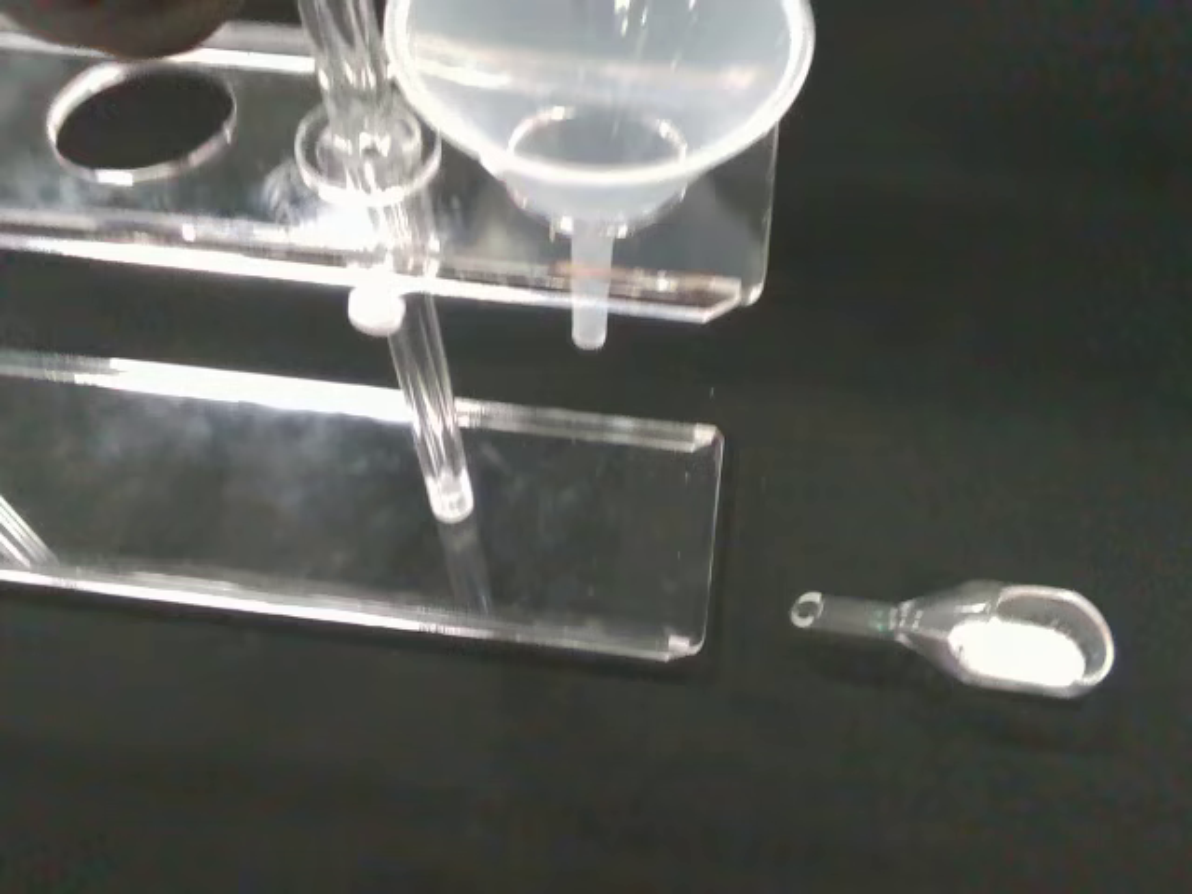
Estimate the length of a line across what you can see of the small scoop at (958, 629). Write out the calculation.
Real span ≈ 10.7 cm
Endpoints: (793, 607), (1112, 650)
Apparent span = sqrt((1112 - 793)^2 + (650 - 607)^2) = 322 px
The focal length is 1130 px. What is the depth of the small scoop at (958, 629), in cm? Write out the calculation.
Depth = focal length * real span / apparent span = 1130 * 10.7 / 322 = 37.5 cm
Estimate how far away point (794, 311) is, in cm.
48.4
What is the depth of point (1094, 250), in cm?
50.2
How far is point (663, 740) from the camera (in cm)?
38.3
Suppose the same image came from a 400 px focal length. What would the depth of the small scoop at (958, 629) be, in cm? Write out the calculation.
Depth = focal length * real span / apparent span = 400 * 10.7 / 322 = 13.3 cm
